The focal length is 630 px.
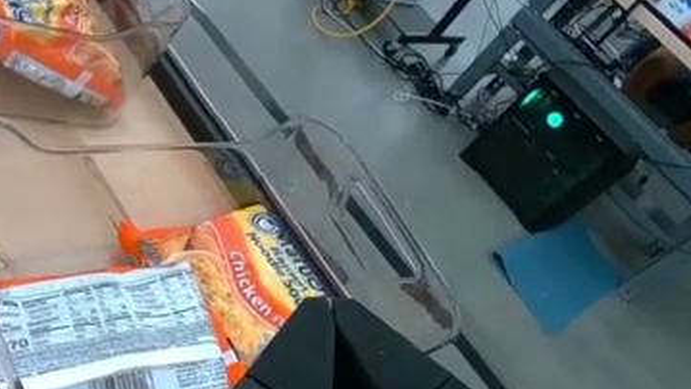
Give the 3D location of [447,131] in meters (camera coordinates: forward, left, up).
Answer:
(3.001, -0.462, 0.288)

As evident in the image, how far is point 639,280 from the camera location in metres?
3.015

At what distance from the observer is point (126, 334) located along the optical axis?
0.303 m

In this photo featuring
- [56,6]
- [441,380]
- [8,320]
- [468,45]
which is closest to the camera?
[441,380]

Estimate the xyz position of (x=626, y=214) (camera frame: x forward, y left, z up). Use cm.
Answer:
(316.1, -132.9, -10.1)

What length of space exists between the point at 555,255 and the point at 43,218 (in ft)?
8.463

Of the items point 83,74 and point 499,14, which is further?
point 499,14

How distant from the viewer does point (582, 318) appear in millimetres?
2510

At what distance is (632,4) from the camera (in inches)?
101.25

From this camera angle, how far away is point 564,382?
2.159 metres

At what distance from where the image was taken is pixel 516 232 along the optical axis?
106.94 inches

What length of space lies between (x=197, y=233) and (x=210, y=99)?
17.7cm

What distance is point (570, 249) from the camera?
2.843 metres

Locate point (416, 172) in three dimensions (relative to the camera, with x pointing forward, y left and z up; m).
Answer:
(2.580, -0.277, 0.087)

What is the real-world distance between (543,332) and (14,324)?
2.244m

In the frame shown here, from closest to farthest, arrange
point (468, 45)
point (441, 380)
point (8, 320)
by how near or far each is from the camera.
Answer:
point (441, 380) → point (8, 320) → point (468, 45)

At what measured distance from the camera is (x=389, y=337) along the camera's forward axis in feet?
0.290

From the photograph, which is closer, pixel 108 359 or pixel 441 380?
pixel 441 380

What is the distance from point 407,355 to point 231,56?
2.374 m

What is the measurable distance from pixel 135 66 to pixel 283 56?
85.75 inches

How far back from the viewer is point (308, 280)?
42.2 cm

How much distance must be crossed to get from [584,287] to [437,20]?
5.249 feet

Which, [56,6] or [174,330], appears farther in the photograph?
[56,6]
